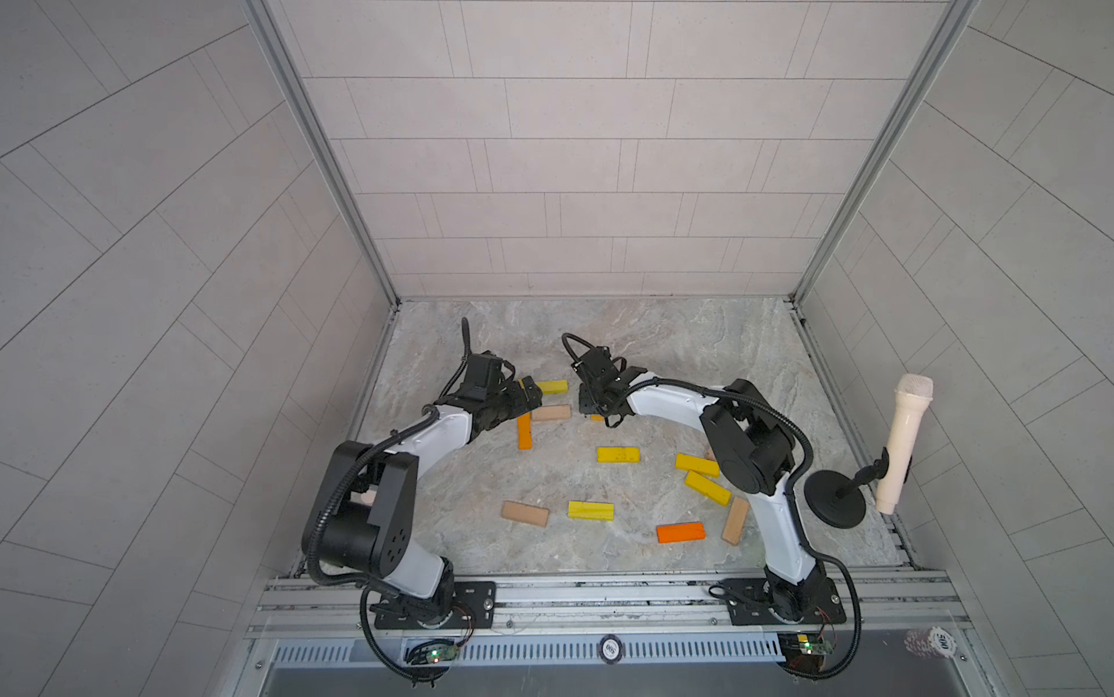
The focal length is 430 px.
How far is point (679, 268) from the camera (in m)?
1.199
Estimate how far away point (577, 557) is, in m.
0.797
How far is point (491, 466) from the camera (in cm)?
91.3
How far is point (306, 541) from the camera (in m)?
0.442
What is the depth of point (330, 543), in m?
0.436
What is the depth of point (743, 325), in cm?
117.3
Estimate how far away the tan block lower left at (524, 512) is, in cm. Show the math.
Edges: (502, 507), (547, 518)
True size ≈ 9.4 cm
Size in pixels = √((547 - 502)² + (518 - 507)²) = 46 px
Depth = focal length × true size / size in pixels = 430 × 9.4 / 46 = 87.9 cm
